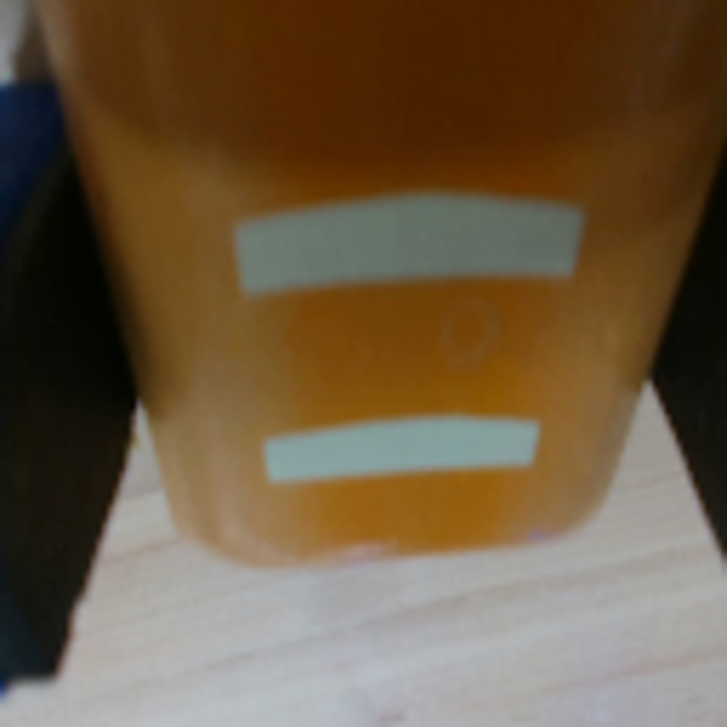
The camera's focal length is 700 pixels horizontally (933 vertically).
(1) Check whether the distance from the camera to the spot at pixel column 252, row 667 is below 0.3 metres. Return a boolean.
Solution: true
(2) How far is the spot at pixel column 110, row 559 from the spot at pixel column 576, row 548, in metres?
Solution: 0.075 metres
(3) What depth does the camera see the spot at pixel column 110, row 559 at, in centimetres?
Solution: 11.0 centimetres
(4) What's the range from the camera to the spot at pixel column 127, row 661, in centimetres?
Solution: 13.0 centimetres
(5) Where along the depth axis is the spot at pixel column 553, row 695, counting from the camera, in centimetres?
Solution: 15.1 centimetres
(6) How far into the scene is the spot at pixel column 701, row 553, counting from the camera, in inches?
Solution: 4.8 inches
